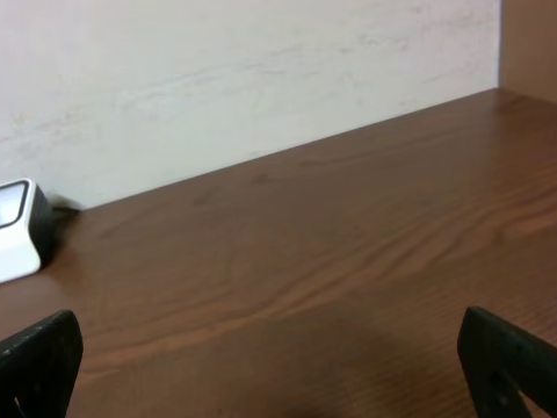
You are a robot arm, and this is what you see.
From the camera's point of view, is the spot at (414, 381) more than 17 cm away? (Y/N)
Y
In three-dimensional space, how far apart are the spot at (193, 63) and the spot at (469, 229)? Tell me briefly.
Roughly 40.7 cm.
how far away is the spot at (414, 381) from the spot at (110, 137)
Tell me briefly.
The distance is about 49.4 cm.
What's the camera's distance to the spot at (368, 192)? Tell me briefly.
Somewhere near 45.3 cm.
distance the spot at (214, 244) and the spot at (539, 138)
Tell me briefly.
Estimated: 42.0 cm.
Estimate the camera's range to the spot at (110, 137). Tell me briefly.
Maybe 54.0 cm.
the camera and the spot at (469, 229) more than 20 cm apart? (Y/N)
Y
What's the depth to the spot at (193, 63)? Tell me briefly.
About 52.2 cm from the camera.
